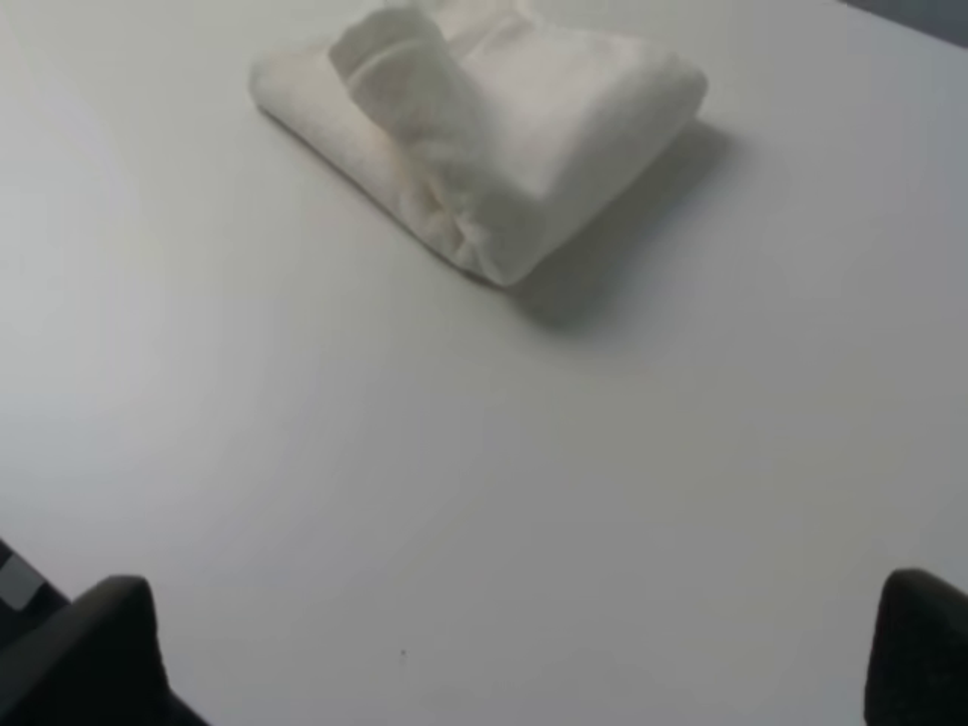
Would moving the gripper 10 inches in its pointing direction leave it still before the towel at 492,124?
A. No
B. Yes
B. Yes
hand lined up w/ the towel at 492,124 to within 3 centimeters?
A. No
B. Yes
B. Yes
